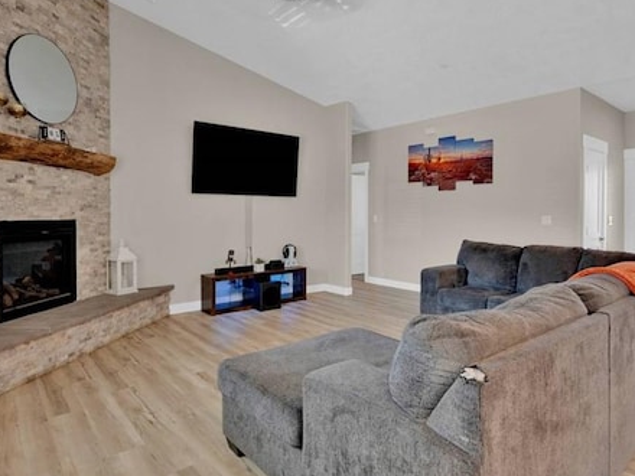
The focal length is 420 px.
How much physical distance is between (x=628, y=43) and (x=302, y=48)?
3.28 metres

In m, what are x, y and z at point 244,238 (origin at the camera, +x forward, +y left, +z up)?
(5.54, 0.92, 0.00)

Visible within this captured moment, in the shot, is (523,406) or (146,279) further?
(146,279)

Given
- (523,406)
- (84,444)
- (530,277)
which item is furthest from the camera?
(530,277)

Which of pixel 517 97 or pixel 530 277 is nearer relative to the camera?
pixel 530 277

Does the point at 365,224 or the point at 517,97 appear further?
the point at 365,224

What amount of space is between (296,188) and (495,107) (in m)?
2.91

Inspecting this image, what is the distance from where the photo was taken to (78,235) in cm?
417

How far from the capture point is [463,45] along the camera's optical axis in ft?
13.1

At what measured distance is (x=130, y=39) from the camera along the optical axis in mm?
4586

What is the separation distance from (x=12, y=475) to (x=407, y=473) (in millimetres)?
1915

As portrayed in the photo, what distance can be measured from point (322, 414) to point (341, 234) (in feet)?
15.3

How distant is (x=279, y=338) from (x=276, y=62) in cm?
331

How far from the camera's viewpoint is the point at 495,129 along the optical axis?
517 cm

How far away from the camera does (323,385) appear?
146 centimetres

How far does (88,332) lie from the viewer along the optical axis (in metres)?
3.71

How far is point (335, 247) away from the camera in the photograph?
6161mm

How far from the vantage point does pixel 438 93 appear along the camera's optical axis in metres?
5.14

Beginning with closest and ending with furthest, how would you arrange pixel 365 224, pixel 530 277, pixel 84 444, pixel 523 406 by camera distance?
pixel 523 406 → pixel 84 444 → pixel 530 277 → pixel 365 224

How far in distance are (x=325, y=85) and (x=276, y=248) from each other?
230cm

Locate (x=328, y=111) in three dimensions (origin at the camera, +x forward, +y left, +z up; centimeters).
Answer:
(620, -18, 191)

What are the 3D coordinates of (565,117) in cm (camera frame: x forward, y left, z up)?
(448, -287, 140)

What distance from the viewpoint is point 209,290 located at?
4972 mm
